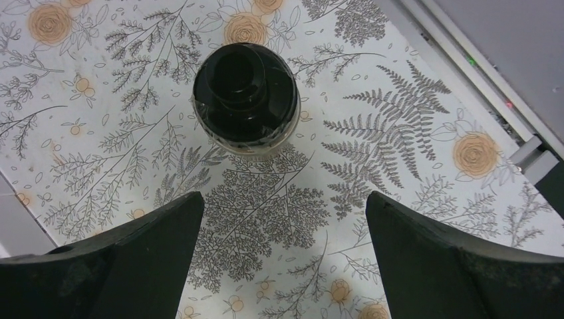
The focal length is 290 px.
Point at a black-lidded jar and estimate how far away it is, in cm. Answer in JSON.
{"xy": [245, 98], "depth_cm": 13.0}
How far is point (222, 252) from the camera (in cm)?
25.7
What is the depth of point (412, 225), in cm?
9.6
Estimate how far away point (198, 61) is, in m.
0.263
